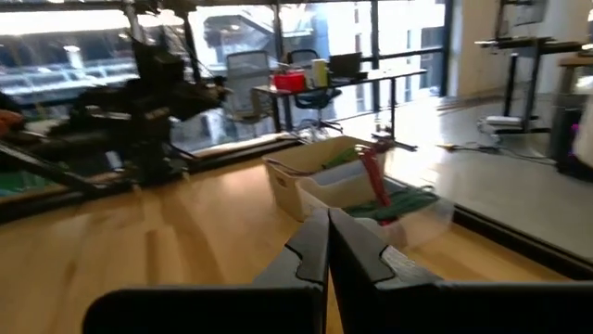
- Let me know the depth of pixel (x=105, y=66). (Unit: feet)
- Roughly 10.7 ft
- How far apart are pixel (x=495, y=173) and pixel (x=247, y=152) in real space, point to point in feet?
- Roughly 8.1 ft
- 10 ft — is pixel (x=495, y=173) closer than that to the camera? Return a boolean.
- True
